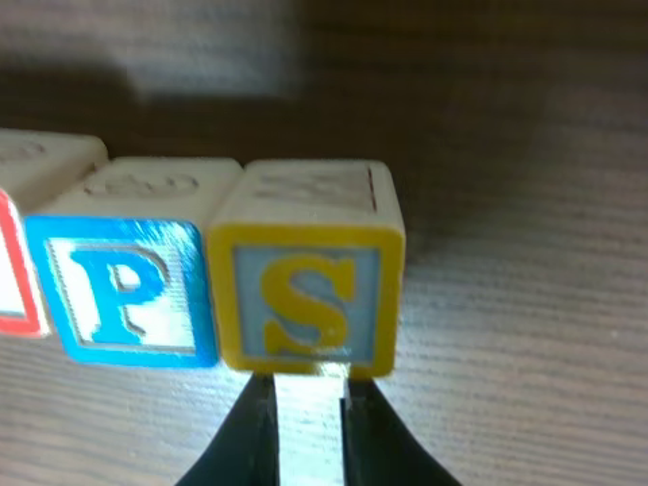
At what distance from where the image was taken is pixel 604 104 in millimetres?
82

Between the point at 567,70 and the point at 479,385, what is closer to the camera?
the point at 567,70

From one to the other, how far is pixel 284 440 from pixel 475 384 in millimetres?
57

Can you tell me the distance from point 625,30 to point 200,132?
0.078 meters

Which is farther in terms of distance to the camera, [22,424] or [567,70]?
[22,424]

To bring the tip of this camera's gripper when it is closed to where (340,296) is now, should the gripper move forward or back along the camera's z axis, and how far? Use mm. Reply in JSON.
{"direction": "back", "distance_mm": 28}

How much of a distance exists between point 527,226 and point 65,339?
0.304ft

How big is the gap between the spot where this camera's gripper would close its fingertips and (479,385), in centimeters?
5.0

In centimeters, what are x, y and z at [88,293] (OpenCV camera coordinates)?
(-3.9, 0.8, 7.0)

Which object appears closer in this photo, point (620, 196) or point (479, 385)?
point (620, 196)

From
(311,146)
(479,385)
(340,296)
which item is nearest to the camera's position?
(340,296)

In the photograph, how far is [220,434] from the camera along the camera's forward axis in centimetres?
6.6

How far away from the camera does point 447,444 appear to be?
12.5cm

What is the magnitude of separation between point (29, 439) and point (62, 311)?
102mm

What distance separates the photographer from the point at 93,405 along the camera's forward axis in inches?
5.06

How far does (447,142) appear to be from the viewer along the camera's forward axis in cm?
8.7

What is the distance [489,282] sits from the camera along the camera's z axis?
0.101 metres

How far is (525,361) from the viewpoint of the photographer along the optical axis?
0.361ft

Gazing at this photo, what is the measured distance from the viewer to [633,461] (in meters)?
0.123

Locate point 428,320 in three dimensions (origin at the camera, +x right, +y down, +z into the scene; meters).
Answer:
(0.025, 0.018, 0.106)

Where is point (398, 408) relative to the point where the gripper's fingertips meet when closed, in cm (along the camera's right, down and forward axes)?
(2.7, 1.0, 2.5)

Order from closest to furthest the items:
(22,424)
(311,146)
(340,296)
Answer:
(340,296)
(311,146)
(22,424)

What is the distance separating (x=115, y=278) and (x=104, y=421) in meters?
0.088

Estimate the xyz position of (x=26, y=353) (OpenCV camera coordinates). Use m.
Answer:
(-0.086, 0.032, 0.121)

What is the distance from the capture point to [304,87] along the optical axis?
83 millimetres

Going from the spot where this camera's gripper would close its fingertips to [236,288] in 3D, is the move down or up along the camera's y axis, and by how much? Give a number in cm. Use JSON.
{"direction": "up", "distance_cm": 2.7}

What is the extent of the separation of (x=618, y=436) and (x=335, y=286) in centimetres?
10.3
